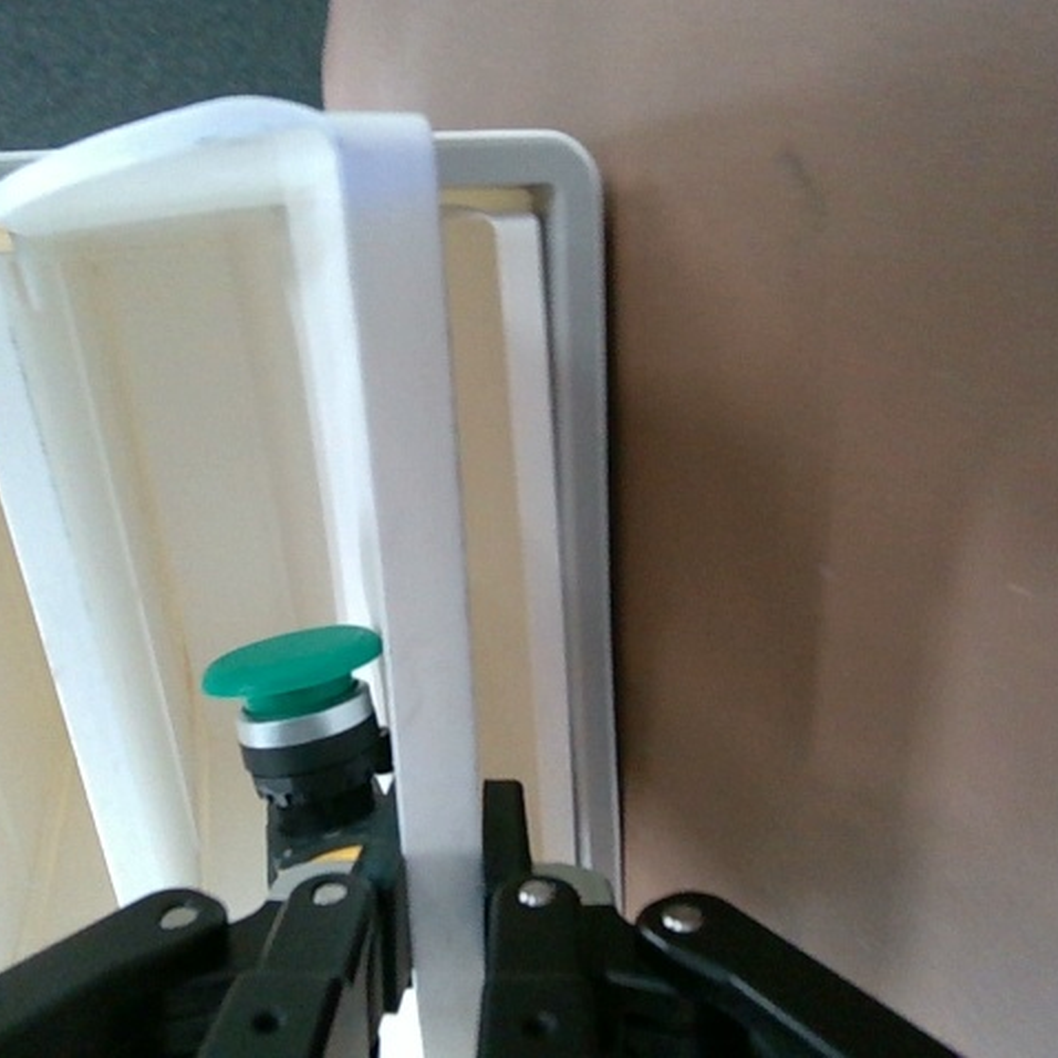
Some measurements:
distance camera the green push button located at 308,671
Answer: 16.2 centimeters.
